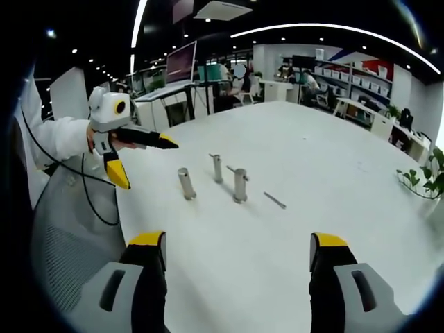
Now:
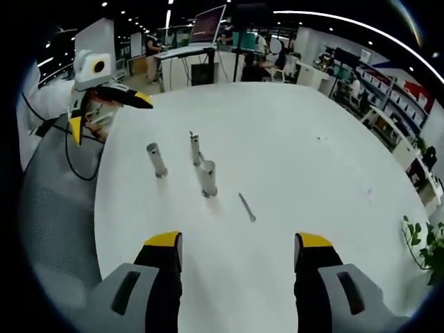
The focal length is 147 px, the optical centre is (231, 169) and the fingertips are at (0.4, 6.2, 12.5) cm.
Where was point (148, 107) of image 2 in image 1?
[172, 146]
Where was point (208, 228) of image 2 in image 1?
[251, 225]
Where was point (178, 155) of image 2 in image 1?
[199, 178]
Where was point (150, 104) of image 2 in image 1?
[174, 143]
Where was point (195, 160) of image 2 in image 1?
[218, 178]
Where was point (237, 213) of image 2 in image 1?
[268, 207]
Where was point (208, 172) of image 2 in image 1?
[242, 177]
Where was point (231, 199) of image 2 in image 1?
[260, 198]
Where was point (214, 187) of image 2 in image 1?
[244, 193]
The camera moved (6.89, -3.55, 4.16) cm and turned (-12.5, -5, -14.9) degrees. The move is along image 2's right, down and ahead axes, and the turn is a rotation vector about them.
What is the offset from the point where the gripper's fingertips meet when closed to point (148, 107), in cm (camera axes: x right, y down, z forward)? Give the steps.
In image 1: (172, 146)
Lens distortion: too large to triangulate
Depth by eye ≈ 22.6 cm
Right of the camera ≈ -15.7 cm
Down from the camera ≈ -11.7 cm
From the fingertips = (right, down, depth) - fingertips = (-15.7, -11.7, 22.6) - (0.4, 6.2, 12.5) = (-16.1, -17.9, 10.1) cm
Between the fingers? no
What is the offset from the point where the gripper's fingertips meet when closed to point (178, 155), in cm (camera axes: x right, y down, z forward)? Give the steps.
In image 1: (199, 178)
Lens distortion: small
Corrected for the turn = (199, 178) rotated by (12.5, 5, 14.9) degrees = (215, 139)
Disparity in x = 215 - 178 = 37 px
Pixels from centre = 215 - 231 = -16 px
Depth = (focal length * move right - pixels from centre * move ahead) / disparity = (147 * 6.89 - (-16) * 4.16) / 37 = (1012.83 - (-66.56)) / 37 = 1079.39 / 37 = 29.2 cm
Right of the camera ≈ -11.0 cm
Down from the camera ≈ -3.0 cm
From the fingertips = (right, down, depth) - fingertips = (-11.0, -3.0, 29.2) - (0.4, 6.2, 12.5) = (-11.4, -9.2, 16.7) cm
Between the fingers? no
